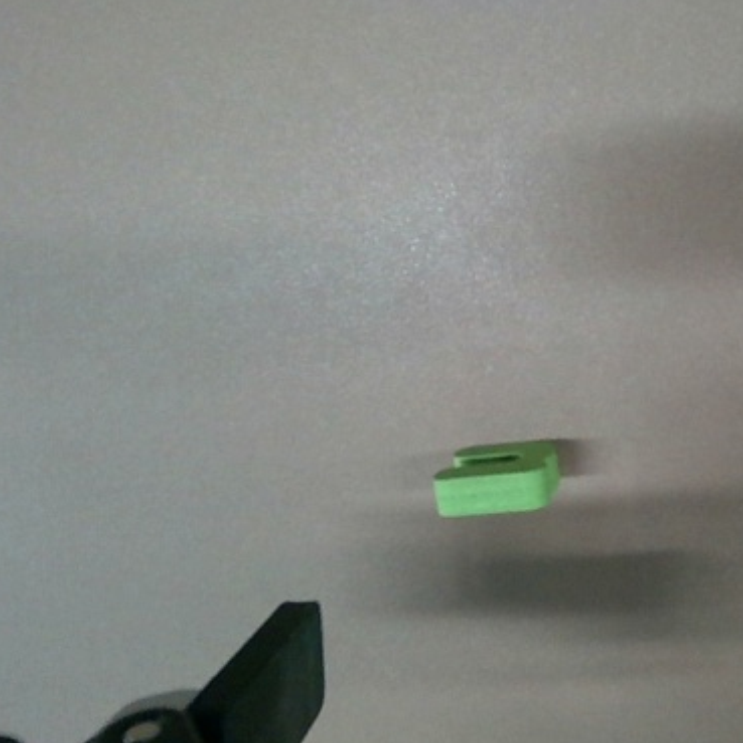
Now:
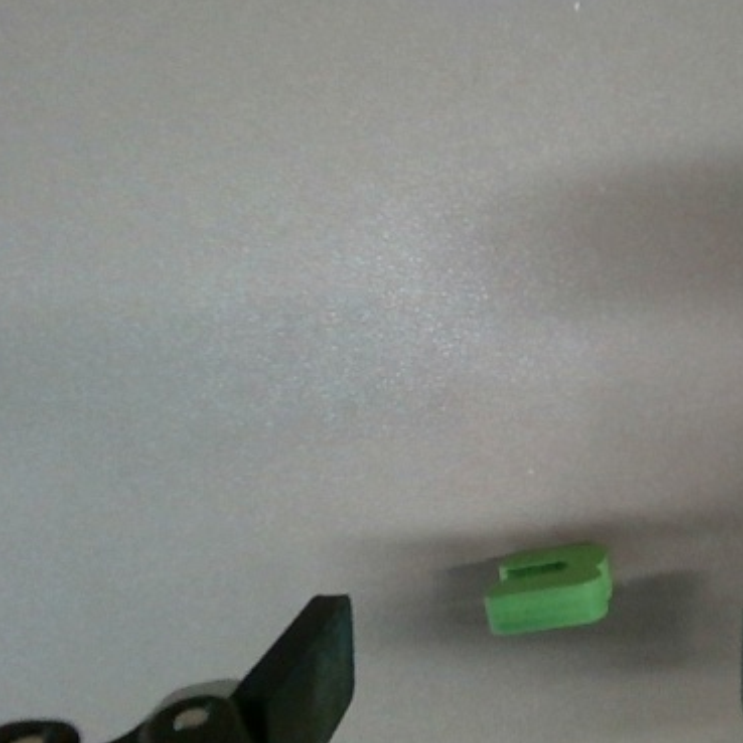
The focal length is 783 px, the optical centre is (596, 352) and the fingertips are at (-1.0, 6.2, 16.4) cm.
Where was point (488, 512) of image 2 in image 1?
[458, 433]
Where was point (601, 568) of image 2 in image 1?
[547, 461]
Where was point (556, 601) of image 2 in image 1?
[503, 487]
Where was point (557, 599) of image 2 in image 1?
[504, 485]
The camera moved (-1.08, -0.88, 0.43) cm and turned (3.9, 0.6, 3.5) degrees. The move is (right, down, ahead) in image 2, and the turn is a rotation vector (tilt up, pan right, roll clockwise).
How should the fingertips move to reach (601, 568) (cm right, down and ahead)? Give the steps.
Match in image 1: (547, 461)
Lens distortion: small
Without the rotation = (547, 461) rotated by (-3.9, -0.6, -3.5) degrees = (547, 519)
Shift in x = 547 - 601 = -54 px
Pixels from centre = 547 - 596 = -49 px
Depth = (focal length * move right - pixels from centre * move ahead) / shift = (783 * (-1.08) - (-49) * 0.43) / (-54) = (-845.64 - (-21.07)) / (-54) = -824.57 / (-54) = 15.3 cm
Right of the camera = (x - centre x) * depth / focal length = (601 - 596) * 15.3 / 783 = 0.1 cm
Down from the camera = (y - centre y) * depth / focal length = (568 - 352) * 15.3 / 783 = 4.2 cm
Offset = (right, down, depth) - fingertips = (0.1, 4.2, 15.3) - (-1.0, 6.2, 16.4) = (1.1, -2.0, -1.1) cm
Would the fingertips close on that exact spot? no
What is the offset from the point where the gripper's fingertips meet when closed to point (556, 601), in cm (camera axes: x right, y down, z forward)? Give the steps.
Match in image 1: (503, 487)
Lens distortion: small
Without the rotation = (503, 487) rotated by (-3.9, -0.6, -3.5) degrees = (503, 549)
Shift in x = 503 - 556 = -53 px
Pixels from centre = 503 - 596 = -93 px
Depth = (focal length * move right - pixels from centre * move ahead) / shift = (783 * (-1.08) - (-93) * 0.43) / (-53) = (-845.64 - (-39.99)) / (-53) = -805.65 / (-53) = 15.2 cm
Right of the camera = (x - centre x) * depth / focal length = (556 - 596) * 15.2 / 783 = -0.8 cm
Down from the camera = (y - centre y) * depth / focal length = (601 - 352) * 15.2 / 783 = 4.8 cm
Offset = (right, down, depth) - fingertips = (-0.8, 4.8, 15.2) - (-1.0, 6.2, 16.4) = (0.2, -1.4, -1.2) cm
Would the fingertips close on that exact spot? maybe
